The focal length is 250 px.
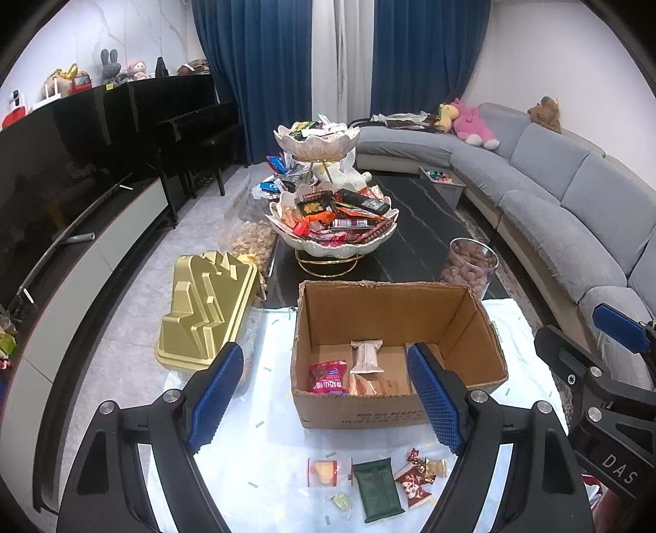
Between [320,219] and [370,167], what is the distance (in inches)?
57.93

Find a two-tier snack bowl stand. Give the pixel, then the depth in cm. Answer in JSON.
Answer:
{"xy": [332, 242], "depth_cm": 48.7}

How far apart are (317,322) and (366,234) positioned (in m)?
0.224

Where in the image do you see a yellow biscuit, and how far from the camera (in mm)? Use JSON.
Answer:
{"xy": [328, 472], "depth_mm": 258}

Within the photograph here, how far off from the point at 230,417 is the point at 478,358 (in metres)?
0.359

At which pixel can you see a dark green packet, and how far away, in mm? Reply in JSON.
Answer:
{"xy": [377, 488], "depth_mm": 238}

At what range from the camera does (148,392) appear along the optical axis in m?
0.704

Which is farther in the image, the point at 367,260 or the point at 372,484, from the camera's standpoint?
the point at 367,260

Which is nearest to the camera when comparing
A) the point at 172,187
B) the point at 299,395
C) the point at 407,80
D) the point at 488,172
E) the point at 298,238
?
the point at 299,395

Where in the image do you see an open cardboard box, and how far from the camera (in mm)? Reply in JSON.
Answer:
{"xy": [451, 312], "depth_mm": 339}

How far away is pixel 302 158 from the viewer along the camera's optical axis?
491 mm

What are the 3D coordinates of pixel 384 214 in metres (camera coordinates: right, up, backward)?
(0.126, 0.137, -0.515)

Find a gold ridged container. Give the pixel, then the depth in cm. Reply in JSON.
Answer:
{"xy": [205, 312], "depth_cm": 29.7}

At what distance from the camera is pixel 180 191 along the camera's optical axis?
1640 millimetres

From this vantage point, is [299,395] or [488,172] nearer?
[299,395]

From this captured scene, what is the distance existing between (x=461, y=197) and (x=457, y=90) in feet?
4.506

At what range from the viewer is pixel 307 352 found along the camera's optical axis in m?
0.346

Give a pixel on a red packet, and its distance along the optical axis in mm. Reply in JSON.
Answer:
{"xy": [328, 377], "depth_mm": 352}

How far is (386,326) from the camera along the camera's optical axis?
366 millimetres

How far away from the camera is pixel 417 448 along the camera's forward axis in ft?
0.919

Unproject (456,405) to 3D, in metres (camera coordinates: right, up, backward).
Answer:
(0.044, -0.042, -0.068)

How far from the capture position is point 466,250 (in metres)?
0.418

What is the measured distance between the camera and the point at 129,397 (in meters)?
0.672
